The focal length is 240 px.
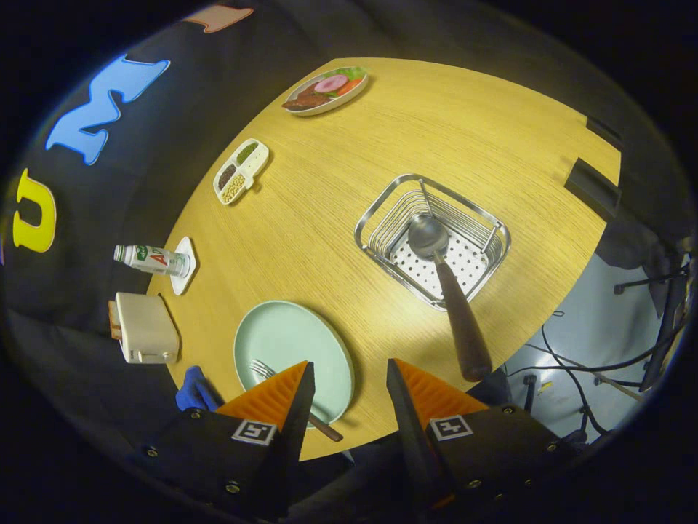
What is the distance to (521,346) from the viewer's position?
0.588 ft

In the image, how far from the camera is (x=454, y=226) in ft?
0.77

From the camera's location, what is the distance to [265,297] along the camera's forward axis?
34.4 centimetres

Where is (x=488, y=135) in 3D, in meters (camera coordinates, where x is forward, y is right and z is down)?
(0.260, 0.204, -0.218)

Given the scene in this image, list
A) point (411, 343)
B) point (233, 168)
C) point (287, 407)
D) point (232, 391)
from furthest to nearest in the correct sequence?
point (233, 168) → point (232, 391) → point (411, 343) → point (287, 407)

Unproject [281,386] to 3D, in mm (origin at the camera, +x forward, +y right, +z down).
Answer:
(105, -36, 75)

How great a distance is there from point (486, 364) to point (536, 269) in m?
0.19

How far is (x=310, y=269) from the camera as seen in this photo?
31.9cm

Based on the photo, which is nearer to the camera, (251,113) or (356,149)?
(356,149)

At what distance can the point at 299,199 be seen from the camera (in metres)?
0.37

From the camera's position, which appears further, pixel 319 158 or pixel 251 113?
pixel 251 113

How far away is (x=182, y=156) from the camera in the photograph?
1.704ft

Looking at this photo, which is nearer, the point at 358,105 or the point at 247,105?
the point at 358,105

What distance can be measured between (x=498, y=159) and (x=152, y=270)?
0.69 metres

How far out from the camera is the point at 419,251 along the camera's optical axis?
23.6 cm

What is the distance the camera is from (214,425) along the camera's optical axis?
0.190ft

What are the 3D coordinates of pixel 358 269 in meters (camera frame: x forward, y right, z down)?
(0.288, 0.011, 0.010)

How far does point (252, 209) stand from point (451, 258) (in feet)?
1.22

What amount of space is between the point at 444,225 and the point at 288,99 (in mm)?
644

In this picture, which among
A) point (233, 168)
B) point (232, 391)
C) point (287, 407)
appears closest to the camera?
point (287, 407)

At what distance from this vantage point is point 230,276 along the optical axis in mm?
399

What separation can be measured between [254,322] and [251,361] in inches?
2.85

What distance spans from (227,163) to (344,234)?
1.624ft
